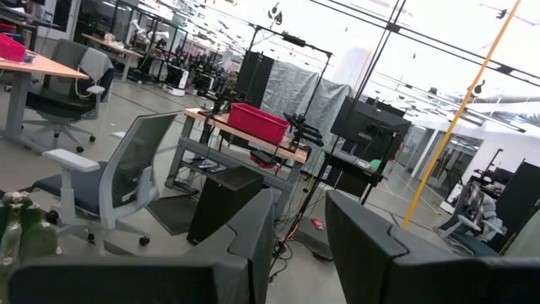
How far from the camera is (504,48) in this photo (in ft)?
11.008

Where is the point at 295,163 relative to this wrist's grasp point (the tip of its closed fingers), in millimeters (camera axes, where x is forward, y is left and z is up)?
(2573, -233, -81)

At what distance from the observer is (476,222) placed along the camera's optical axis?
3.374 meters

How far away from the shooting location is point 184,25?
525.9 cm

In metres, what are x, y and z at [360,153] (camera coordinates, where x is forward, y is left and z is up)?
(2.599, -0.857, 0.000)

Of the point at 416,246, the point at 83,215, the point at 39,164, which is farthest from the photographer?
the point at 39,164

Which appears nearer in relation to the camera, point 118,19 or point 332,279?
point 332,279

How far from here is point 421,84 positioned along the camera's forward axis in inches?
171.57

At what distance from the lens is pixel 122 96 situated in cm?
514.0

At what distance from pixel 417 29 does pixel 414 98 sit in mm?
1105

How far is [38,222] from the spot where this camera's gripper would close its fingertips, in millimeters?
193

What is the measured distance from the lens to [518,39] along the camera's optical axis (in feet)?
10.766

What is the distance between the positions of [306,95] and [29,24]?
12.794ft

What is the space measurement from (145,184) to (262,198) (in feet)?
5.687

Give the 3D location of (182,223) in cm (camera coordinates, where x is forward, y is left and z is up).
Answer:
(232.2, 75.6, -59.9)

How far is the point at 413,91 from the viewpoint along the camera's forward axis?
4430 mm

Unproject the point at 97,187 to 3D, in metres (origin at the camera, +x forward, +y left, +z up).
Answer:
(1.431, 0.921, -0.179)

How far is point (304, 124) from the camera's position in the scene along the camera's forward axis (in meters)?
3.018

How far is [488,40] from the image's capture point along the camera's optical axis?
3.608 meters

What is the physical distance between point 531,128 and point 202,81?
604.9 centimetres

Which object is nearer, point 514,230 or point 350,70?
point 350,70

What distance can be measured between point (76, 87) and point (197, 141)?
1.368 meters

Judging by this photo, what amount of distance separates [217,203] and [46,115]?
6.759 feet

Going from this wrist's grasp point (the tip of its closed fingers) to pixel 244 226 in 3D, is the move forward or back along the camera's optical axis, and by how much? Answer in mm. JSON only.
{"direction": "back", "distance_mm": 37}

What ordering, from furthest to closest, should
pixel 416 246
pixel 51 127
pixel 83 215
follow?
pixel 51 127, pixel 83 215, pixel 416 246

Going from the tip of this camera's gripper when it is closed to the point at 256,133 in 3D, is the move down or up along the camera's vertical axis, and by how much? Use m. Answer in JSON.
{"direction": "up", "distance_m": 0.210}

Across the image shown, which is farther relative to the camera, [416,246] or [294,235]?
[294,235]
